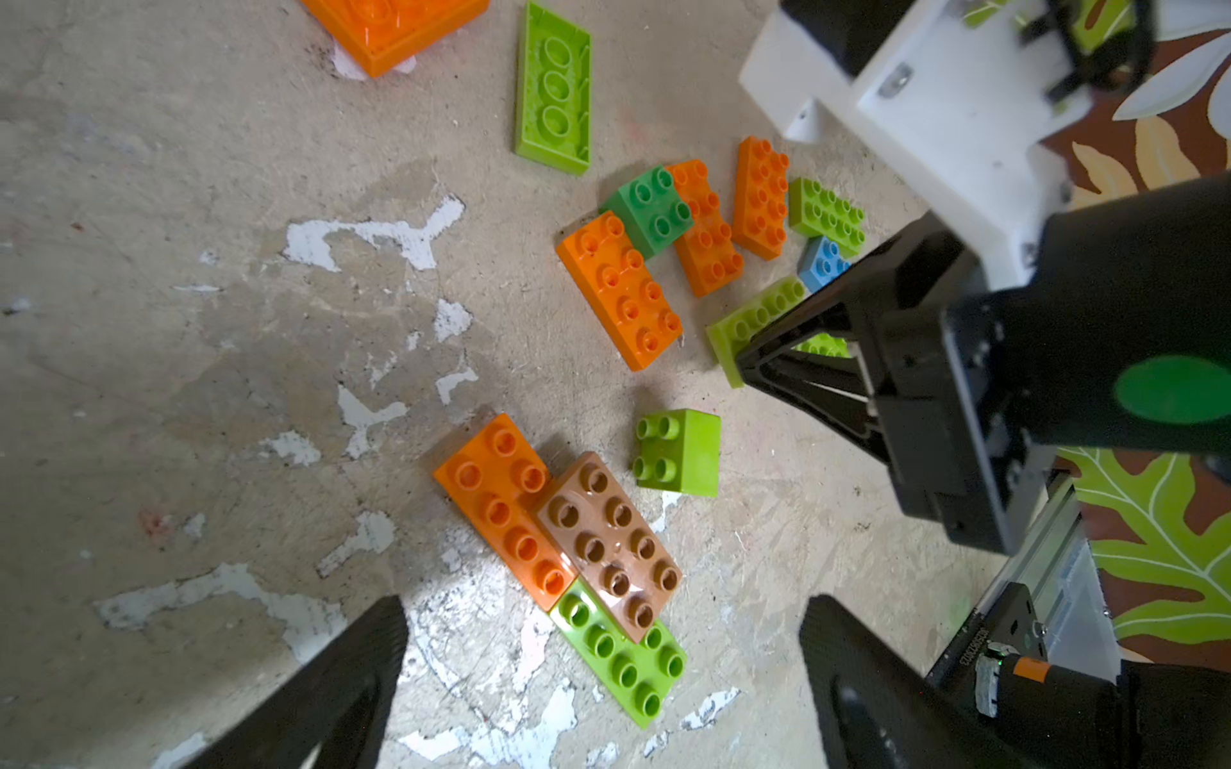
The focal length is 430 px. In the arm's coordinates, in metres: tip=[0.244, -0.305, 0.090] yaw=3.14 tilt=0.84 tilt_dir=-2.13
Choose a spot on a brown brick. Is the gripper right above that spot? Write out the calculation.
Brown brick: at (610, 546)
Spot straight below the gripper: (512, 567)
Gap right in the image ≈ 0.034 m
Gap up in the image ≈ 0.005 m
Image right, in the arm's axes = (cos(yaw), sin(yaw)) = (cos(3.14), sin(3.14)) = (-1.000, 0.002)
Image up, in the arm's axes = (-sin(yaw), cos(yaw)) = (-0.002, -1.000)
Move = gap right × image right + gap up × image up = 0.034 × (-1.000, 0.002) + 0.005 × (-0.002, -1.000) = (-0.034, -0.005) m
New position = tip + move = (0.244, -0.305) + (-0.034, -0.005) = (0.210, -0.310) m
Length of the move = √((-0.034)² + (-0.005)²) = 0.034 m
Lined up (within 0.02 m)? 0.034 ≥ 0.02, so no
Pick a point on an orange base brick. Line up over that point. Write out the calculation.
Orange base brick: at (495, 495)
Spot straight below the gripper: (512, 567)
Gap right in the image ≈ -0.008 m
Gap up in the image ≈ 0.023 m
Image right, in the arm's axes = (cos(yaw), sin(yaw)) = (cos(3.14), sin(3.14)) = (-1.000, 0.002)
Image up, in the arm's axes = (-sin(yaw), cos(yaw)) = (-0.002, -1.000)
Move = gap right × image right + gap up × image up = -0.008 × (-1.000, 0.002) + 0.023 × (-0.002, -1.000) = (0.008, -0.023) m
New position = tip + move = (0.244, -0.305) + (0.008, -0.023) = (0.252, -0.328) m
Length of the move = √(0.008² + (-0.023)²) = 0.024 m
Lined up already (within 0.02 m)? 0.024 ≥ 0.02, so no
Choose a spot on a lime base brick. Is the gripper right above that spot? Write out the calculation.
Lime base brick: at (629, 666)
Spot straight below the gripper: (512, 567)
Gap right in the image ≈ 0.047 m
Gap up in the image ≈ -0.038 m
Image right, in the arm's axes = (cos(yaw), sin(yaw)) = (cos(3.14), sin(3.14)) = (-1.000, 0.002)
Image up, in the arm's axes = (-sin(yaw), cos(yaw)) = (-0.002, -1.000)
Move = gap right × image right + gap up × image up = 0.047 × (-1.000, 0.002) + (-0.038) × (-0.002, -1.000) = (-0.047, 0.038) m
New position = tip + move = (0.244, -0.305) + (-0.047, 0.038) = (0.197, -0.267) m
Length of the move = √((-0.047)² + 0.038²) = 0.060 m
Lined up (within 0.02 m)? 0.060 ≥ 0.02, so no
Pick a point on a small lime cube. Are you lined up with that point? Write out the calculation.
Small lime cube: at (680, 454)
Spot straight below the gripper: (512, 567)
Gap right in the image ≈ 0.059 m
Gap up in the image ≈ 0.037 m
Image right, in the arm's axes = (cos(yaw), sin(yaw)) = (cos(3.14), sin(3.14)) = (-1.000, 0.002)
Image up, in the arm's axes = (-sin(yaw), cos(yaw)) = (-0.002, -1.000)
Move = gap right × image right + gap up × image up = 0.059 × (-1.000, 0.002) + 0.037 × (-0.002, -1.000) = (-0.059, -0.037) m
New position = tip + move = (0.244, -0.305) + (-0.059, -0.037) = (0.185, -0.342) m
Length of the move = √((-0.059)² + (-0.037)²) = 0.070 m
Lined up (within 0.02 m)? 0.070 ≥ 0.02, so no
